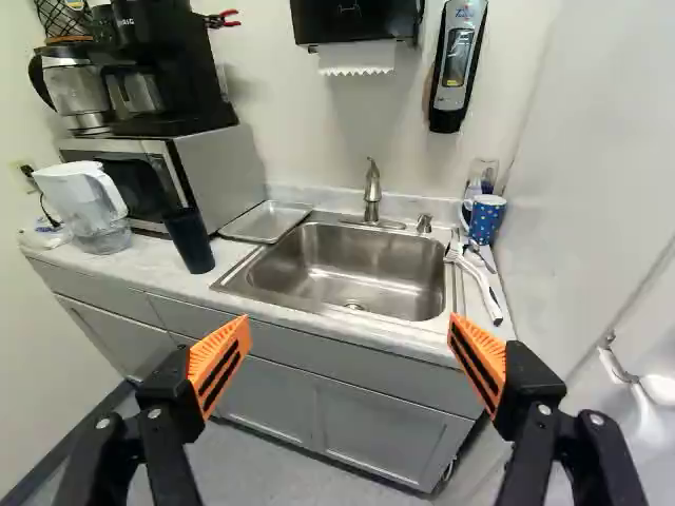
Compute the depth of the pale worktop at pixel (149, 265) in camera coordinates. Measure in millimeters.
It's about 765 mm away.
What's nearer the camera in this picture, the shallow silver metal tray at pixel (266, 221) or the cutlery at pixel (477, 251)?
Pretty sure it's the cutlery.
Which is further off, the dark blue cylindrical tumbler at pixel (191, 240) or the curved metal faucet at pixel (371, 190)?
The curved metal faucet is further away.
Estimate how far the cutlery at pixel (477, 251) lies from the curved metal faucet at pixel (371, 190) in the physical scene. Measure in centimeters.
Close to 40.0 cm.
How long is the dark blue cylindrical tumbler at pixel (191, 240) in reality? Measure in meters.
It measures roughly 0.179 m.
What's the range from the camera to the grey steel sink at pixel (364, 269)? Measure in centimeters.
Its depth is about 100.7 cm.
